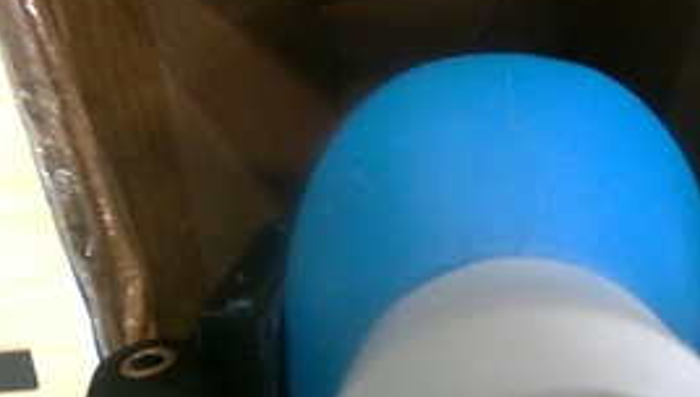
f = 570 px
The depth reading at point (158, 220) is 9.0 centimetres.
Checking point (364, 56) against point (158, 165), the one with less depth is point (158, 165).
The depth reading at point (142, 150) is 8.9 centimetres.
